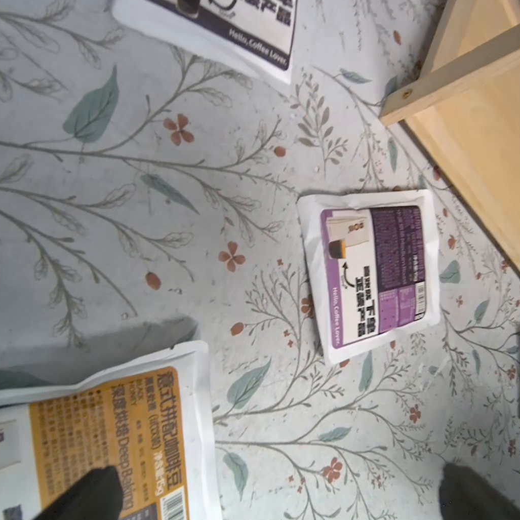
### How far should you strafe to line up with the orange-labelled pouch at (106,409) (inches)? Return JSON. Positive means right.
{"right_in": -2.7}

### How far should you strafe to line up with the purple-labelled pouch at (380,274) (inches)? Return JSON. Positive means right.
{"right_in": 2.7}

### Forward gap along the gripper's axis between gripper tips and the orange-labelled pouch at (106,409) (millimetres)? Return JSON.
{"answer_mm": 41}

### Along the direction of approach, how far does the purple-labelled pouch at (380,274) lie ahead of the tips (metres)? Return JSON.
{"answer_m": 0.143}

